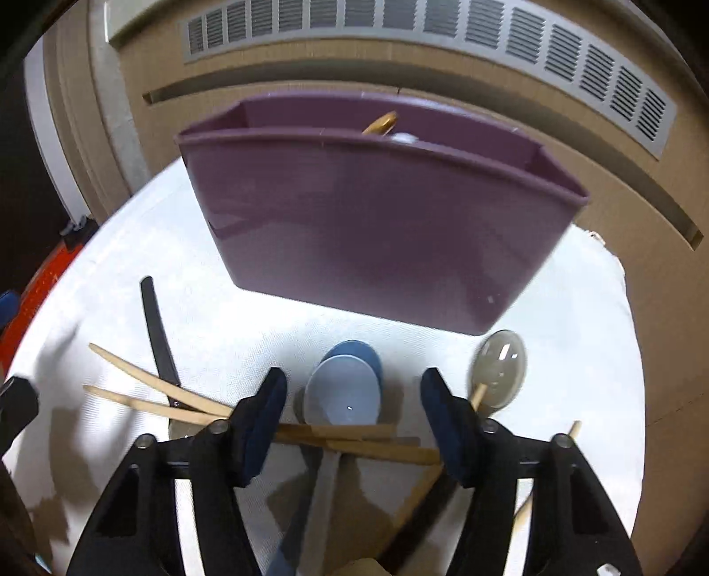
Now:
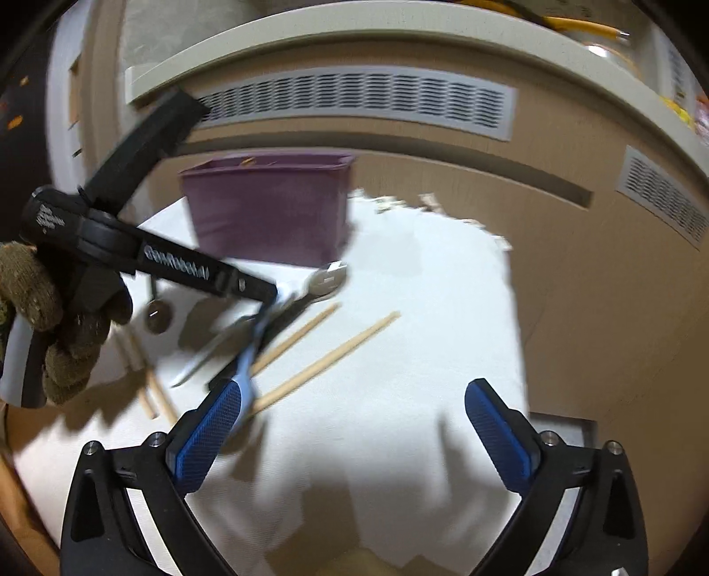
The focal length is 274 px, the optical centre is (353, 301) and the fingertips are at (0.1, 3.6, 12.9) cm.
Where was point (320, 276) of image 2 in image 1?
[491, 367]
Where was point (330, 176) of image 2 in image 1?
[564, 210]
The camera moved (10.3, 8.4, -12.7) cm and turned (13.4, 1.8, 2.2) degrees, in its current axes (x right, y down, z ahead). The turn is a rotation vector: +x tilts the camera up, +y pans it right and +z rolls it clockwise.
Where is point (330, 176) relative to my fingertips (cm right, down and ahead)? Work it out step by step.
Match in image 1: (564, 210)
Lens distortion: too large to triangulate
Estimated depth ≈ 21.2 cm
Right of the camera ≈ -1.9 cm
Down from the camera ≈ -10.5 cm
Offset = (right, down, depth) - fingertips = (-1.9, -10.5, 21.2) - (0.1, 3.6, 12.9) = (-2.0, -14.1, 8.3) cm
Would the fingertips close on that exact spot? no
